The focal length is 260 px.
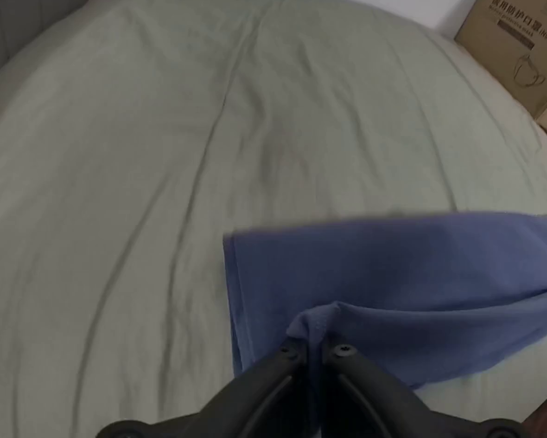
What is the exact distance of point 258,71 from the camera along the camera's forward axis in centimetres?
29.1

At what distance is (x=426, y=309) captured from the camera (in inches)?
5.81

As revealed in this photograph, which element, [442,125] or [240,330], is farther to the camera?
[442,125]

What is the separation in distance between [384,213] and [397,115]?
0.167 meters

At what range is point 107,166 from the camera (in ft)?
0.624

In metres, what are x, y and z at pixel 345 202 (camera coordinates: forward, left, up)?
(0.199, -0.055, 0.013)

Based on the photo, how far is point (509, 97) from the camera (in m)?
0.557

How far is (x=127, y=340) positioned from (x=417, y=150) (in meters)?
0.312

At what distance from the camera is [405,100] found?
31.6 centimetres

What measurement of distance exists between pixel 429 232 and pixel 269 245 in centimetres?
12.7

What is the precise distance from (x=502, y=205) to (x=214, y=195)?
32.5 centimetres

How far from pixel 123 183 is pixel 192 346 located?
13.0 centimetres

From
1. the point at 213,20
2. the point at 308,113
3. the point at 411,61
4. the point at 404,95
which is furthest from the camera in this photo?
the point at 411,61

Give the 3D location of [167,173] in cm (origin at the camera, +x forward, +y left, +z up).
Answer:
(19.3, 8.2, 3.5)

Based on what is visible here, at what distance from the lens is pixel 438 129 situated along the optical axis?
294 millimetres

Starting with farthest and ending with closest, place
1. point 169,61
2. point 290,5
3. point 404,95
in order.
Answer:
point 290,5 > point 404,95 > point 169,61

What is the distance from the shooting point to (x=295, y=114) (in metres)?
0.252

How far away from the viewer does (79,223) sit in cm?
16.1

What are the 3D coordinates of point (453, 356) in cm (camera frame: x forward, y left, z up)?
(13.4, -11.9, -9.5)

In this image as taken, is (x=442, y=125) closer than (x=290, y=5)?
Yes

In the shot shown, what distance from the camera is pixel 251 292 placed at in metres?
0.148

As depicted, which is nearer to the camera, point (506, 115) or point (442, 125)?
point (442, 125)

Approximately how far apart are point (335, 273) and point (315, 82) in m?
0.244
